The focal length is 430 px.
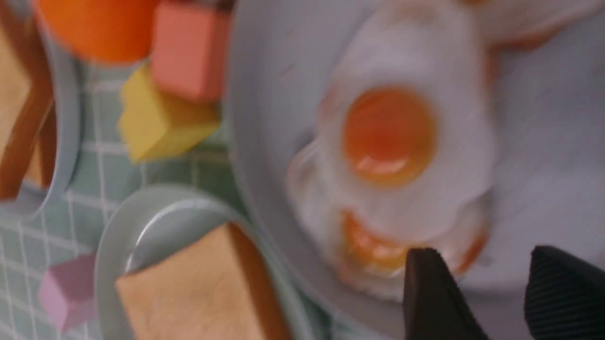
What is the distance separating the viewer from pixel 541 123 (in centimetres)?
15.6

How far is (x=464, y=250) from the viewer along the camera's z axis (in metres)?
0.17

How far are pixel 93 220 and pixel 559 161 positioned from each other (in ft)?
1.10

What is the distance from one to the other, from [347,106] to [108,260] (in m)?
0.21

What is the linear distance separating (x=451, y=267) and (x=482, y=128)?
0.06 metres

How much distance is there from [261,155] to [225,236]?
45 mm

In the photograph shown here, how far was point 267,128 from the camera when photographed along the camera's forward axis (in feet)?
0.72

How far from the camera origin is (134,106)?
232 mm

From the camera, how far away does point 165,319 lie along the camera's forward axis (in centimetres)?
24.6

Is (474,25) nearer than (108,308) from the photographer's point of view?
Yes

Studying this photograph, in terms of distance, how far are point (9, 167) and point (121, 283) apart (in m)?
0.15

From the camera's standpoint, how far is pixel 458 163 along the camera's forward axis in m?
0.17

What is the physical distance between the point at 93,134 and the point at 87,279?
0.353 ft

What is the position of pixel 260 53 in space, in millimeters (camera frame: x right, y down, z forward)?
(-25, -61, 211)

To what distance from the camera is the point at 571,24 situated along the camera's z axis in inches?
5.77

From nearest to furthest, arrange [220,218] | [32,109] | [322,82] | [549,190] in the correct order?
[549,190] → [322,82] → [220,218] → [32,109]

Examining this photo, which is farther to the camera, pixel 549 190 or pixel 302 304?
pixel 302 304

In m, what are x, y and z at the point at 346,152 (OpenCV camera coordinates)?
(0.015, -0.011, 0.183)

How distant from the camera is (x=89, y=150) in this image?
336mm

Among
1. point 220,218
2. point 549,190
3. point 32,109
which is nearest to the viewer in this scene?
point 549,190

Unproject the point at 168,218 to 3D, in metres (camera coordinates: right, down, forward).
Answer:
(-0.096, 0.027, 0.289)

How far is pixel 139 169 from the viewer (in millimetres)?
305

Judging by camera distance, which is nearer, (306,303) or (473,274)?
(473,274)
